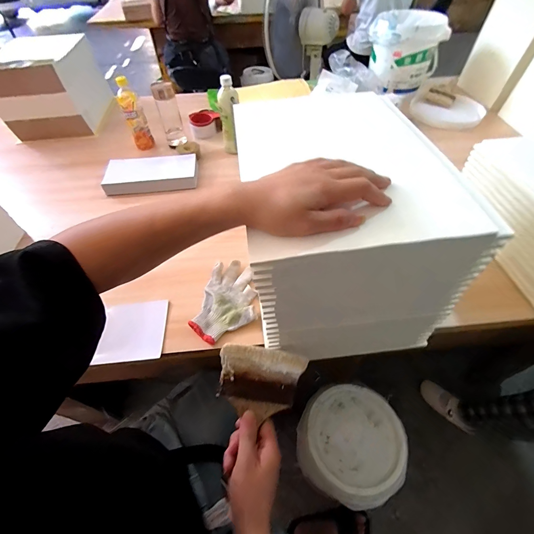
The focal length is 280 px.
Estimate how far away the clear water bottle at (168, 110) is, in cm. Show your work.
Edge pixels: (158, 80), (178, 145)
Physical size ≈ 21.8 cm
Apparent size = √((178 - 158)² + (145 - 80)²) = 68 px
Distance from the camera = focal length · physical size / apparent size = 280 · 21.8 / 68 = 89.8 cm
